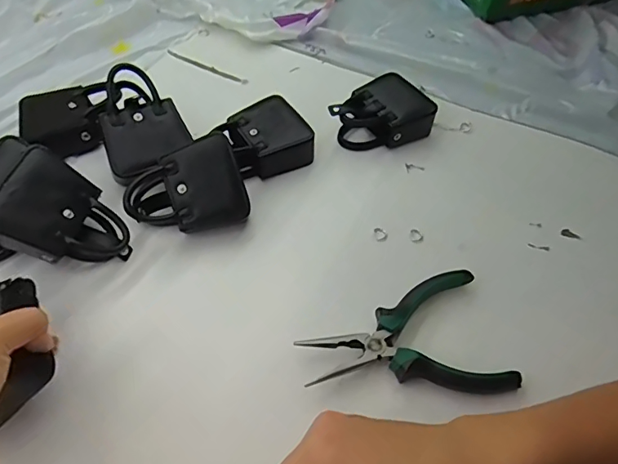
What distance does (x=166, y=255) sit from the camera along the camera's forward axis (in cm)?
42.3

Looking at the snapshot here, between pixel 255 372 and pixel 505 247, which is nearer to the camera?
pixel 255 372

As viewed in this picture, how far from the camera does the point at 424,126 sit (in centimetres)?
51.6

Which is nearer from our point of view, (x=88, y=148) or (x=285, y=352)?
(x=285, y=352)

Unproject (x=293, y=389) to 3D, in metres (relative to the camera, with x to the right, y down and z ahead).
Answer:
(-0.011, 0.116, 0.363)

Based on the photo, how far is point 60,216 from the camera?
37.8cm

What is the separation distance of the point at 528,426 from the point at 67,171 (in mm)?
369

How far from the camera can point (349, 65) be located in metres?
0.596

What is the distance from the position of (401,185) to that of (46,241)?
310 millimetres

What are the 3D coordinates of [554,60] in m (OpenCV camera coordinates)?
(0.312, -0.217, 0.624)

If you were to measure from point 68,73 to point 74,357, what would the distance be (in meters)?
0.365

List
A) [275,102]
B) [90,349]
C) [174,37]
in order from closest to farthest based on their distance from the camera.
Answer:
1. [90,349]
2. [275,102]
3. [174,37]

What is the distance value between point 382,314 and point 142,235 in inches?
8.54

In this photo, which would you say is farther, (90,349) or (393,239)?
(393,239)

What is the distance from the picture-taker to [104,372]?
36.6 cm

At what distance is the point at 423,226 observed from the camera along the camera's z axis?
444 mm

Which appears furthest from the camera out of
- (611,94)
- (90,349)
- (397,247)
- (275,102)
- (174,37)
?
(174,37)

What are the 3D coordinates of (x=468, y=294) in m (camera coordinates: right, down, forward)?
(0.132, 0.052, 0.407)

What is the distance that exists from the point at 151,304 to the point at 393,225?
21.9 centimetres

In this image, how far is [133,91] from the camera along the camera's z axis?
48.8cm

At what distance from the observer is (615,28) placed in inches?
25.87

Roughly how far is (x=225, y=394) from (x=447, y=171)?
0.969ft

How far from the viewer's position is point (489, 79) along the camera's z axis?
0.581 meters
